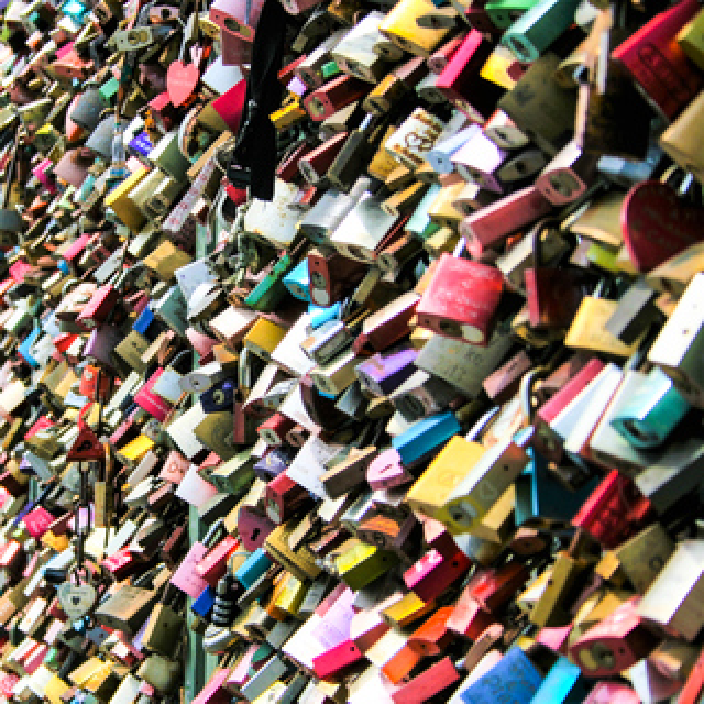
the spot at pixel (412, 36) or the blue padlock at pixel (650, 412) nearer to camera
a. the blue padlock at pixel (650, 412) b. the spot at pixel (412, 36)
Answer: a
Which of the two, the padlock at pixel (551, 289) or the spot at pixel (412, 234), is further from the camera?
a. the padlock at pixel (551, 289) b. the spot at pixel (412, 234)
Answer: b
What's the distance from my viewpoint to the spot at pixel (449, 392)?
a. 5 inches b. 23 inches c. 47 inches d. 11 inches
Answer: c
What's the z-distance of the spot at pixel (696, 467) from the camera?
a. 39 inches b. 116 inches c. 67 inches d. 22 inches
Answer: a
How far from the blue padlock at pixel (650, 412) is the padlock at pixel (551, 289)?
a. 5 inches b. 8 inches
Answer: a
For the log: distance between the spot at pixel (696, 467) and the spot at pixel (412, 36)?
a. 25 inches b. 15 inches
Answer: b
How far is the spot at pixel (449, 392) to the spot at pixel (412, 234)?
a. 8 inches b. 5 inches
Answer: b
